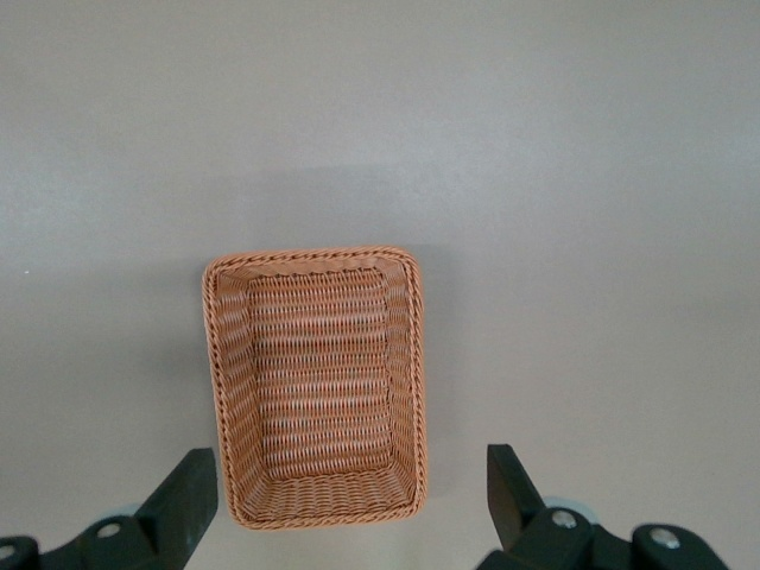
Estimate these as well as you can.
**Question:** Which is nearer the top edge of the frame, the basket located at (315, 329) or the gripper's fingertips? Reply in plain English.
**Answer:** The basket located at (315, 329) is nearer the top of the frame than the gripper's fingertips.

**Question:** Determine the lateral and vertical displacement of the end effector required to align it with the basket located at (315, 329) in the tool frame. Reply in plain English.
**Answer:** The alignment correction needed for the basket located at (315, 329) in the gripper's own frame is 7.0 centimeters left and 4.1 centimeters down.

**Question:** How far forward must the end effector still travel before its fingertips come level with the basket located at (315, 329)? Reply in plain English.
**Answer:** Along the gripper's pointing direction, the basket located at (315, 329) lies ahead of the fingertips by 41.0 centimeters.

